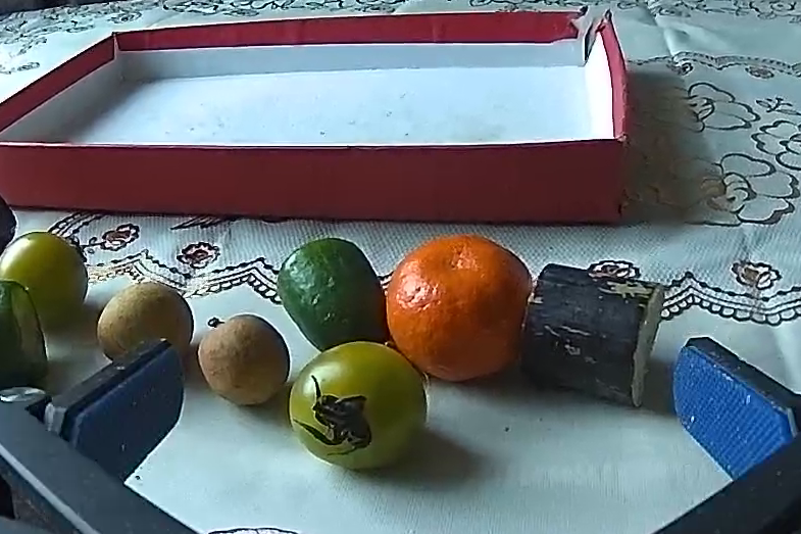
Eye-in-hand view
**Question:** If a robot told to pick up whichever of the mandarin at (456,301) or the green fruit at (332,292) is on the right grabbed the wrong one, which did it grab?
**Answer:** the green fruit

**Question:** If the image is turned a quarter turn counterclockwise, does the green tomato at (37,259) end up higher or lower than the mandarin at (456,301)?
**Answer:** lower

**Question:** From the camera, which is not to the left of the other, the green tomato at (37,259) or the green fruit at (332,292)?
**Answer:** the green fruit

